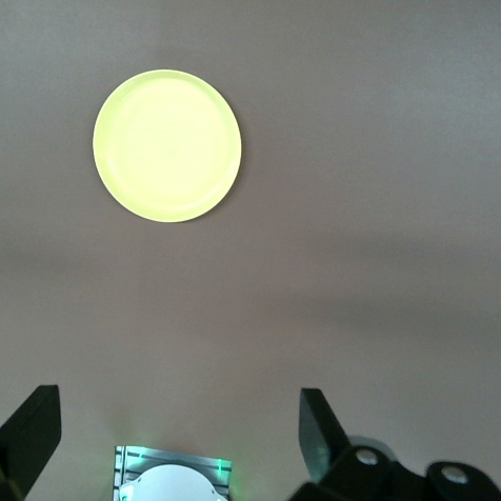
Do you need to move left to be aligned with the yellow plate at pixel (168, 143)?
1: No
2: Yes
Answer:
2
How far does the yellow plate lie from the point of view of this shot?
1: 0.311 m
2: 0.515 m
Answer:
2
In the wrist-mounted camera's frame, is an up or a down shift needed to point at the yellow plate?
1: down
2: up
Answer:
2
